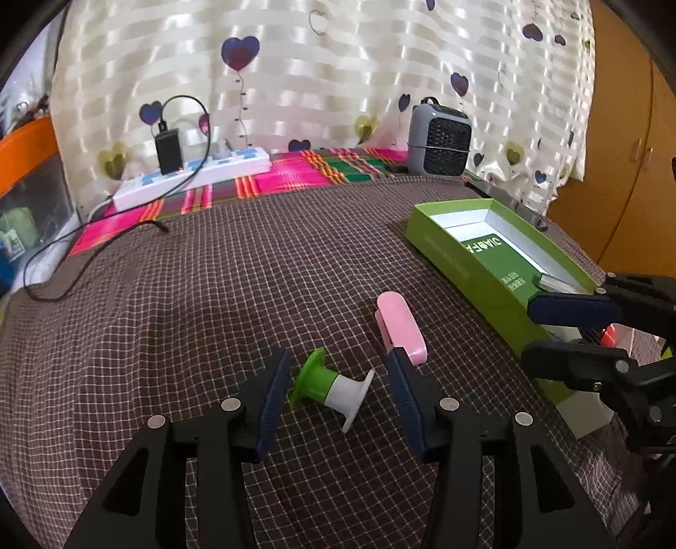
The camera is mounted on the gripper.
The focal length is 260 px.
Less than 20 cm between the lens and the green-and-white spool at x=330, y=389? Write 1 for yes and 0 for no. 1
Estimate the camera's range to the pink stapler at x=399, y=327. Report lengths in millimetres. Estimated at 142 mm.
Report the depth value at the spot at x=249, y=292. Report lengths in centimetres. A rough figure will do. I'd estimate 18 cm.
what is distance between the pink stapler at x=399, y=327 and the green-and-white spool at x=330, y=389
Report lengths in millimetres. It's about 54 mm.
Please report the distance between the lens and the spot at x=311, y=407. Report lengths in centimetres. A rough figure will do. 13 cm, roughly.
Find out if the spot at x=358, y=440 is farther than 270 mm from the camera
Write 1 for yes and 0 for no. 0
